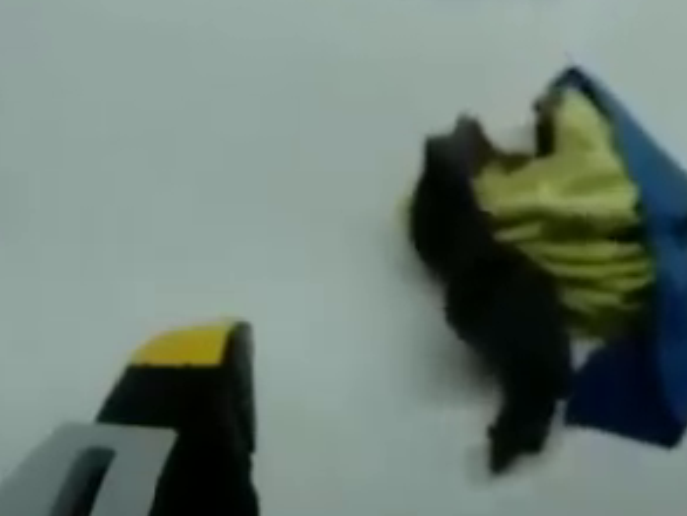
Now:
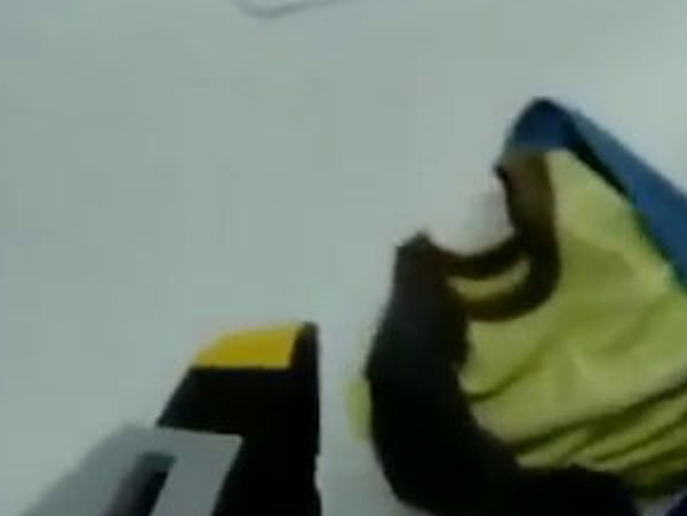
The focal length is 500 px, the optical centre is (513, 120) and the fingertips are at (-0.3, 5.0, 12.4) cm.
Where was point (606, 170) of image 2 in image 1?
[601, 107]
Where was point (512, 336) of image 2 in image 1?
[509, 180]
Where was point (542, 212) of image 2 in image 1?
[551, 116]
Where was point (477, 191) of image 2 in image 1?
[520, 122]
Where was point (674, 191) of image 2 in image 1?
[649, 138]
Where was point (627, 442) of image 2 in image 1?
[567, 254]
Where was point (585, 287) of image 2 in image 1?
[562, 154]
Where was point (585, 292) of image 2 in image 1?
[562, 157]
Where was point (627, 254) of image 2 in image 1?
[594, 143]
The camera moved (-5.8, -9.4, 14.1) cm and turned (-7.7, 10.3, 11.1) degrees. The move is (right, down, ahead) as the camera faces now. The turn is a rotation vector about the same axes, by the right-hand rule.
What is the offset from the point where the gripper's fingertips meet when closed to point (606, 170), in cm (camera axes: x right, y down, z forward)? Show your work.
Match in image 1: (601, 107)
Lens distortion: small
With the camera's turn undone = (601, 107) rotated by (7.7, -10.3, -11.1) degrees = (501, 32)
Shift in y = 32 − 170 = -138 px
Pixels from centre = 32 − 120 = -88 px
Depth = (focal length × move down − pixels from centre × move ahead) / shift = (500 × (-9.4) − (-88) × 14.1) / (-138) = (-4700 − (-1240.8)) / (-138) = -3459.2 / (-138) = 25.1 cm
Right of the camera = (x − centre x) × depth / focal length = (606 − 513) × 25.1 / 500 = 4.7 cm
Down from the camera = (y − centre y) × depth / focal length = (170 − 120) × 25.1 / 500 = 2.5 cm
From the fingertips = (right, down, depth) − fingertips = (4.7, 2.5, 25.1) − (-0.3, 5.0, 12.4) = (5.0, -2.5, 12.7) cm
Would the fingertips close on that exact spot? no
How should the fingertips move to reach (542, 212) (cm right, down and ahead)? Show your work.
Match in image 1: (551, 116)
Lens distortion: small
With the camera's turn undone = (551, 116) rotated by (7.7, -10.3, -11.1) degrees = (453, 50)
Shift in y = 50 − 212 = -162 px
Pixels from centre = 50 − 120 = -70 px
Depth = (focal length × move down − pixels from centre × move ahead) / shift = (500 × (-9.4) − (-70) × 14.1) / (-162) = (-4700 − (-987)) / (-162) = -3713 / (-162) = 22.9 cm
Right of the camera = (x − centre x) × depth / focal length = (542 − 513) × 22.9 / 500 = 1.3 cm
Down from the camera = (y − centre y) × depth / focal length = (212 − 120) × 22.9 / 500 = 4.2 cm
From the fingertips = (right, down, depth) − fingertips = (1.3, 4.2, 22.9) − (-0.3, 5.0, 12.4) = (1.6, -0.8, 10.5) cm
Would the fingertips close on that exact spot? no
